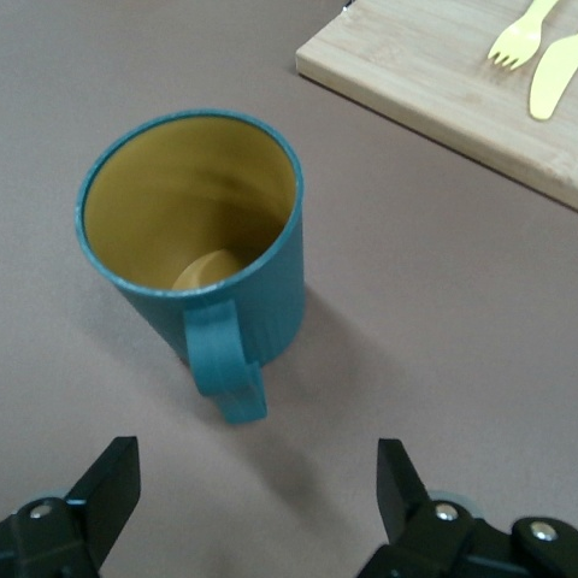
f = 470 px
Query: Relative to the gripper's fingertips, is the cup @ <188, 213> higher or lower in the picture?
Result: Higher.
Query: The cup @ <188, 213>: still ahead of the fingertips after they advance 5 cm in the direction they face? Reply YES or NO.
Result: YES.
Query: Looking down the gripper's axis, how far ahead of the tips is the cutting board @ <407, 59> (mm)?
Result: 164 mm.
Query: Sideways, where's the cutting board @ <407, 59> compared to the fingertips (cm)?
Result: Right by 9.1 cm.
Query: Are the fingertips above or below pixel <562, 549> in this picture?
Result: Above.
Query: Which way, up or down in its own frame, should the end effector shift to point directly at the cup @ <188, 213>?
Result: Up.
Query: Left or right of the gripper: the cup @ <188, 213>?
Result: Left.
